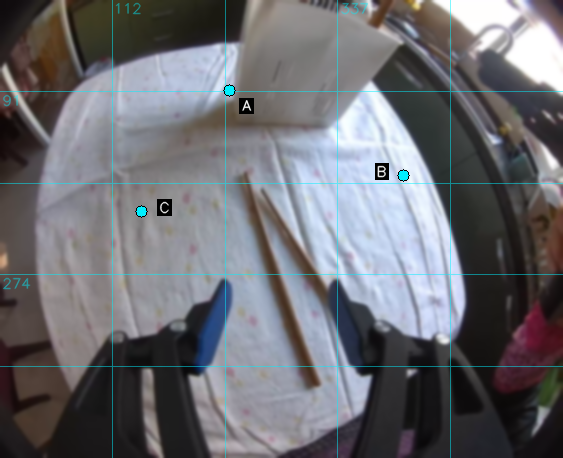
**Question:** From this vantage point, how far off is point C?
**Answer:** Roughly 17.9 centimetres from the viewpoint.

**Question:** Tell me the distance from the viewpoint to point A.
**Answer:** I'd say 24.2 centimetres.

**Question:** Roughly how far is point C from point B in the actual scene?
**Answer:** Looks like 34.6 centimetres.

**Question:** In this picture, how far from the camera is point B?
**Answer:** Looks like 28.3 centimetres.

